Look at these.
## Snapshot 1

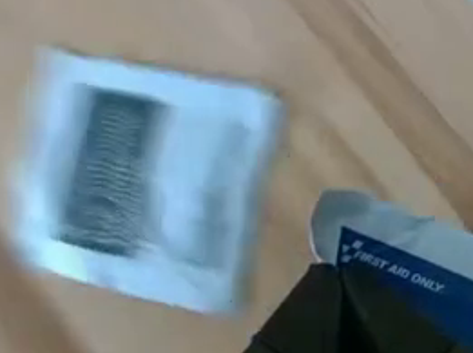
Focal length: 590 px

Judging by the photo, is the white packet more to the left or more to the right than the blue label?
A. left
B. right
A

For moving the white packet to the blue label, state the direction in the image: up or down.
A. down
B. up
A

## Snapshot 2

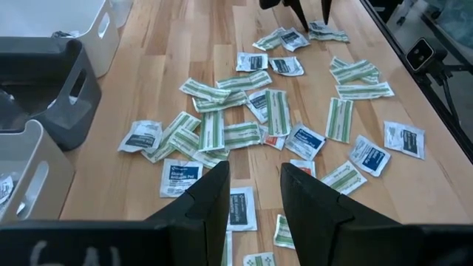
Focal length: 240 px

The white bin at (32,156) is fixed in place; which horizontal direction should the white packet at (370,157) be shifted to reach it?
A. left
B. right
A

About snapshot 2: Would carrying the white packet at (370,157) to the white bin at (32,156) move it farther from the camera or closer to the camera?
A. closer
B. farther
A

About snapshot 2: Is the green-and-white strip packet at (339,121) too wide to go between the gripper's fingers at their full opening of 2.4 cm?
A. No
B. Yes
B

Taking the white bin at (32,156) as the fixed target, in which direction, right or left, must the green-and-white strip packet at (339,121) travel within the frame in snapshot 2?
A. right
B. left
B

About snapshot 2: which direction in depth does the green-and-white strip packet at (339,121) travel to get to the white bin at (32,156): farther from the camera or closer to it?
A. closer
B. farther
A

